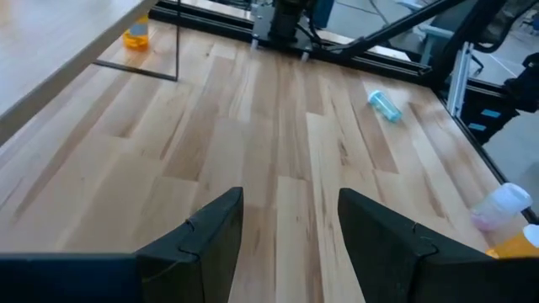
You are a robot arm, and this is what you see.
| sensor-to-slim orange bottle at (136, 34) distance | 43.1 cm. |
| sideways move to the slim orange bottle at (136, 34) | Left by 22.8 cm. |
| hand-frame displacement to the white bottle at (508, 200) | Right by 26.4 cm / down by 10.2 cm / forward by 18.0 cm. |
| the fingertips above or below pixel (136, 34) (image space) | Below. |
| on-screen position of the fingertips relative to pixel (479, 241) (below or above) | Above. |
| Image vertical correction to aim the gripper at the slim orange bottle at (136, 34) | Up. |
